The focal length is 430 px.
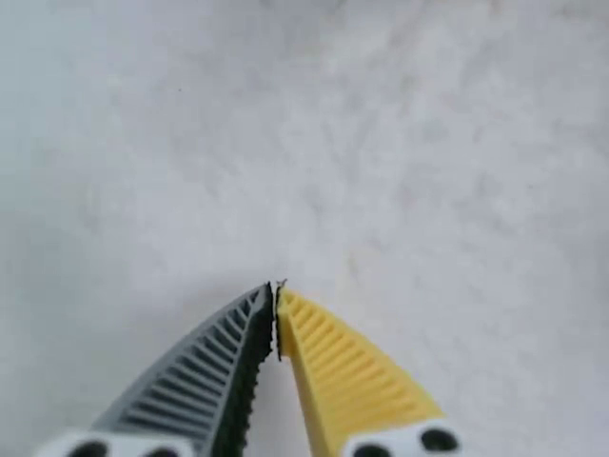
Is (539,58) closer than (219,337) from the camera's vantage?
No

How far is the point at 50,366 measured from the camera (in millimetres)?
154

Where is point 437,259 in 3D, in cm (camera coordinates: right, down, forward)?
(4.4, 1.0, 14.3)

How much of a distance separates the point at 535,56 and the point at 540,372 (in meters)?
0.107

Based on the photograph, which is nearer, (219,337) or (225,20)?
(219,337)

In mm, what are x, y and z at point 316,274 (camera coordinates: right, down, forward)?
(4, 15, 148)

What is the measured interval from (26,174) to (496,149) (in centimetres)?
17.8

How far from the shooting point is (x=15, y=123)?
0.177m

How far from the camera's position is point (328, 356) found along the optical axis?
4.04 inches

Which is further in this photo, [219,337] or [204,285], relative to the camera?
[204,285]

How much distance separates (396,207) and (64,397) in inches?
5.24

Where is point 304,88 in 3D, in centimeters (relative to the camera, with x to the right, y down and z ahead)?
(0.0, -5.3, 16.2)

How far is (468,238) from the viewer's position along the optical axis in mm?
143

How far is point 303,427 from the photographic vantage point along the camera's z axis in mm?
137

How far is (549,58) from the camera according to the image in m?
0.151

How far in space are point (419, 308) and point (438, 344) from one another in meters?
0.012

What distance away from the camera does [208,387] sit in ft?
0.301

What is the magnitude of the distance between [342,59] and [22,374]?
0.164m

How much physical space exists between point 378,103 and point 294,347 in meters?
0.093

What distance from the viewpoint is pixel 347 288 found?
5.76 inches

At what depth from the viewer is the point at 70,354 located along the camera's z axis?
0.503 feet
